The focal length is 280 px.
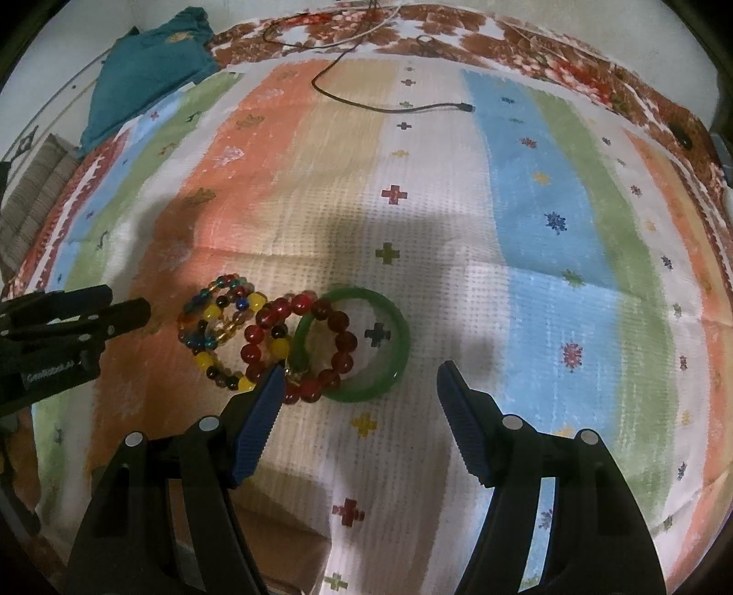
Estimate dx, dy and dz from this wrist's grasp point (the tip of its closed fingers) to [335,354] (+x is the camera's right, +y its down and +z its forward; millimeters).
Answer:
(-19, -4, 39)

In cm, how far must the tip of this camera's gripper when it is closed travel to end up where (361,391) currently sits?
3.8

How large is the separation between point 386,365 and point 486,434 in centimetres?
10.0

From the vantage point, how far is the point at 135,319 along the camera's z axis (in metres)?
0.13

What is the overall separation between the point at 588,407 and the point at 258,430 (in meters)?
0.20

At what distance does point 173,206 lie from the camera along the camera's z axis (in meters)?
0.23

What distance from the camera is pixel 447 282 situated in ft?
0.59

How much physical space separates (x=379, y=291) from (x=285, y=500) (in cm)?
15.0

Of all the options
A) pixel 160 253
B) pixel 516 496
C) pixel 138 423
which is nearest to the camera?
pixel 516 496

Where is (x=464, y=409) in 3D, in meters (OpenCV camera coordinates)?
(0.033, 0.037, 0.086)

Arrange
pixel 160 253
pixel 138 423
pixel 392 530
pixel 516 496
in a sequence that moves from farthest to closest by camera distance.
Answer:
pixel 160 253
pixel 138 423
pixel 392 530
pixel 516 496

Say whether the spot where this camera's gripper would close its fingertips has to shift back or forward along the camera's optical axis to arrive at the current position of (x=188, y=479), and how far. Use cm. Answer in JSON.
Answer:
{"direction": "back", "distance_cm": 8.0}

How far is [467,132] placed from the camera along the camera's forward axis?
0.25 meters

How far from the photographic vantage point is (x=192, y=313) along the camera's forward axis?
18.7cm

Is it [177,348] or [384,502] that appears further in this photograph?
[177,348]

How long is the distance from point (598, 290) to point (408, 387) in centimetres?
17.3

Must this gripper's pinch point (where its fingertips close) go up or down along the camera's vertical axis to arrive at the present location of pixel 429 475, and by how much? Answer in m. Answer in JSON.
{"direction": "down", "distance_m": 0.065}

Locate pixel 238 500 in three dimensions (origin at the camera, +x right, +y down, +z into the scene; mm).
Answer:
(-83, 131, 136)

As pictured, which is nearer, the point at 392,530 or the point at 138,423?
the point at 392,530

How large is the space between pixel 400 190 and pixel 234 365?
0.597 feet

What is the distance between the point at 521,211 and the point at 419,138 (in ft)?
0.41

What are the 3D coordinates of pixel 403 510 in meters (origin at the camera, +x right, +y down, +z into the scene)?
(0.022, 0.122, 0.129)

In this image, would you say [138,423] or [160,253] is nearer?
[138,423]

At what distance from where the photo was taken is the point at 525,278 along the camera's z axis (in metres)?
0.17

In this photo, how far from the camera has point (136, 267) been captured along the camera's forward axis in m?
0.21

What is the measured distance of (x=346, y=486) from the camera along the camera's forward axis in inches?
5.48

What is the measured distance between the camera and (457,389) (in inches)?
3.78
